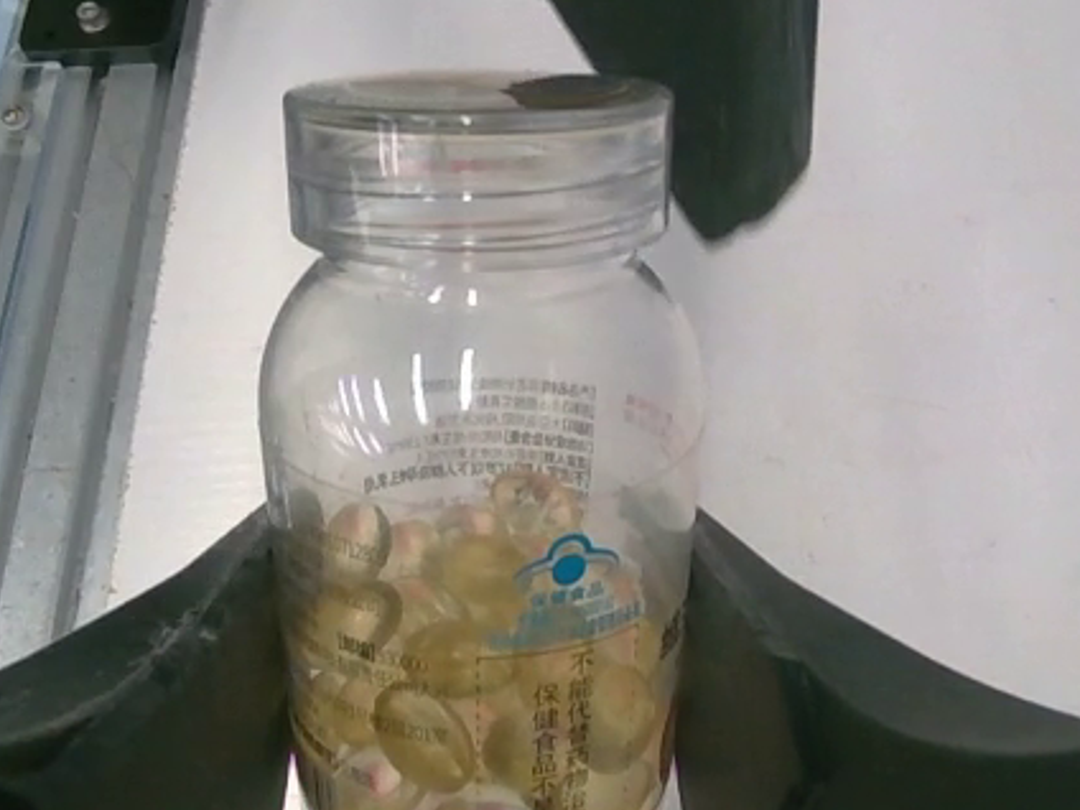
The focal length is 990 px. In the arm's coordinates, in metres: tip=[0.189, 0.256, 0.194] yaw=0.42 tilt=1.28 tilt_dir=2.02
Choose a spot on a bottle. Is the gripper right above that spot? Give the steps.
Bottle: at (482, 396)
Where the gripper would land: (485, 519)
Error right in the image ≈ 0.004 m
Error up in the image ≈ -0.005 m (measured in the arm's xy plane; from this camera angle, the point appears above the landing spot)
Image right, in the arm's axes = (cos(yaw), sin(yaw)) = (cos(0.42), sin(0.42)) = (0.913, 0.408)
Image up, in the arm's axes = (-sin(yaw), cos(yaw)) = (-0.408, 0.913)
Move = error right × image right + error up × image up = 0.004 × (0.913, 0.408) + (-0.005) × (-0.408, 0.913) = (0.006, -0.003) m
Target = tip + move = (0.189, 0.256) + (0.006, -0.003) = (0.195, 0.253) m
Distance to move = √(0.006² + (-0.003)²) = 0.007 m
Lined up (within 0.02 m)? 0.007 < 0.02, so yes
